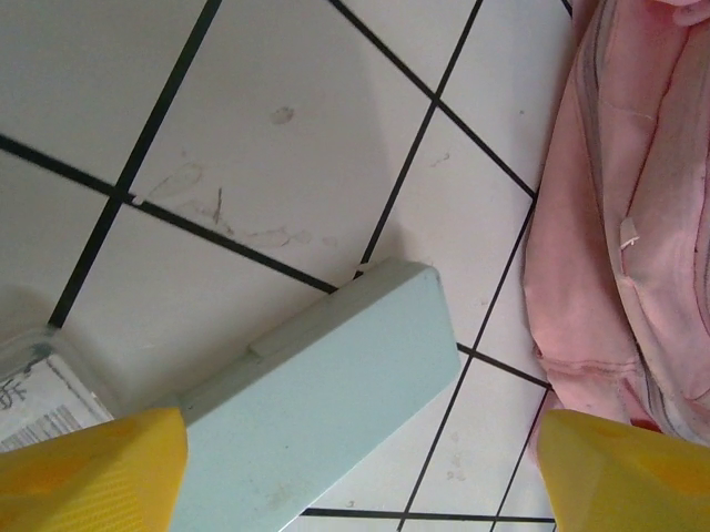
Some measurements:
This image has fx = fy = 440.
Prompt: Please estimate how far pixel <701, 313> lies from the case at <322, 410>. Tell me briefly.
Response: About 20.0 centimeters.

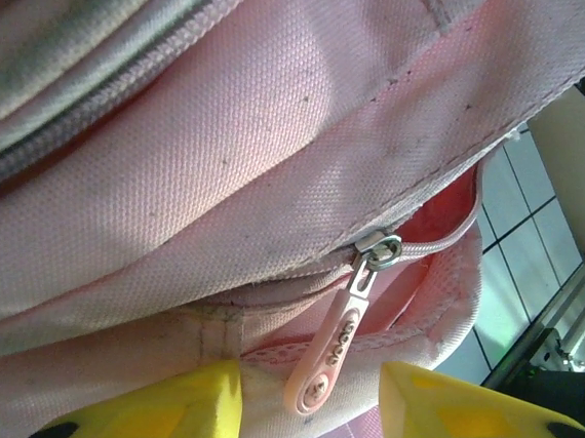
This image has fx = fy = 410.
Prompt: Please estimate how far pixel <286, 103> lies from pixel <39, 316>. Tell me briefly.
Response: About 5.6 centimeters.

